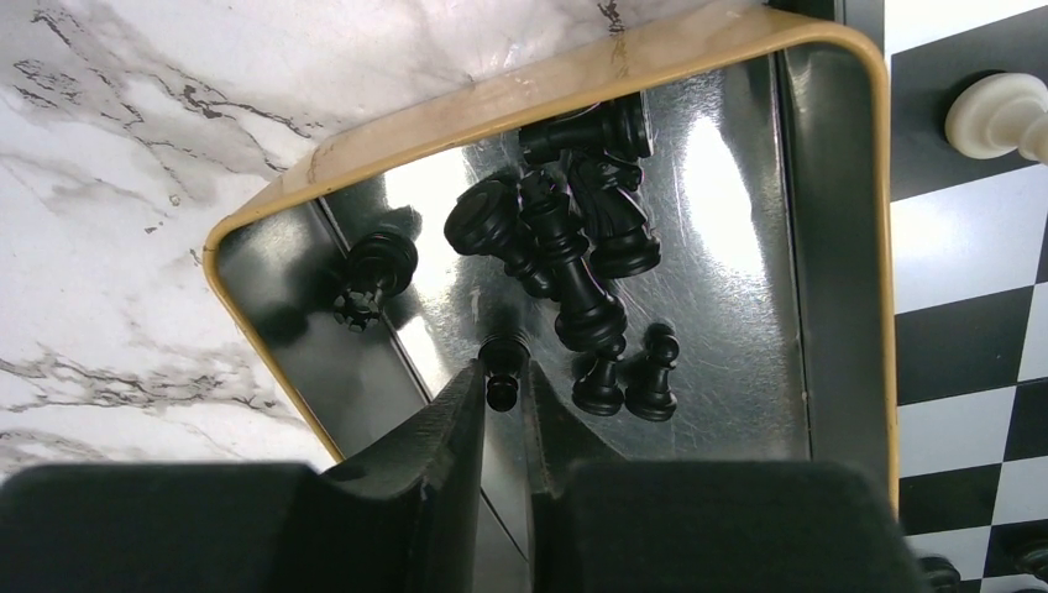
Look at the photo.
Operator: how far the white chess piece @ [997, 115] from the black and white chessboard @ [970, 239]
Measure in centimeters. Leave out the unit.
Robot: 3.2
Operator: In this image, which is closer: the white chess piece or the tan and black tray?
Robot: white chess piece
